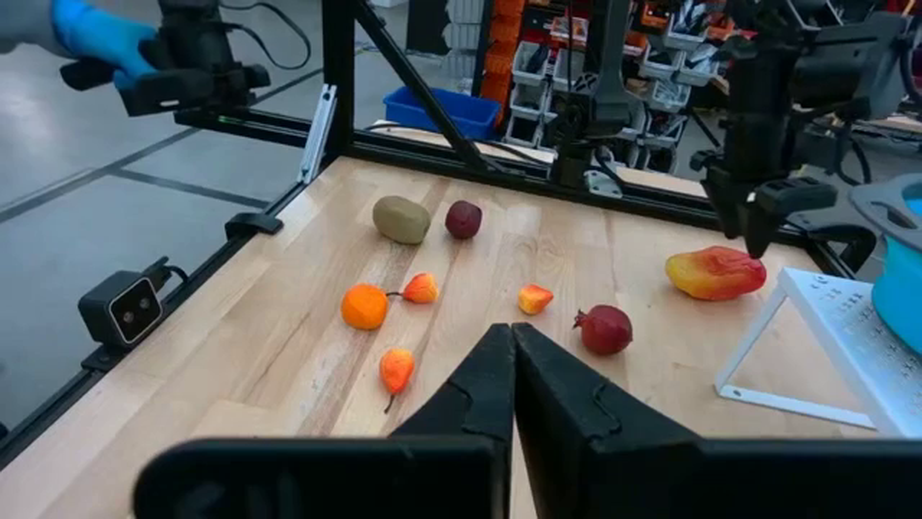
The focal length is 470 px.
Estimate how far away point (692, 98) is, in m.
2.053
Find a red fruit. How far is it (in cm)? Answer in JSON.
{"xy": [602, 323], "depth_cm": 43.6}
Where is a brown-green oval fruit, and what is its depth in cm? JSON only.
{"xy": [401, 218], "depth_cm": 54.3}
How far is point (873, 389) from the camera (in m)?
0.262
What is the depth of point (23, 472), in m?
0.295
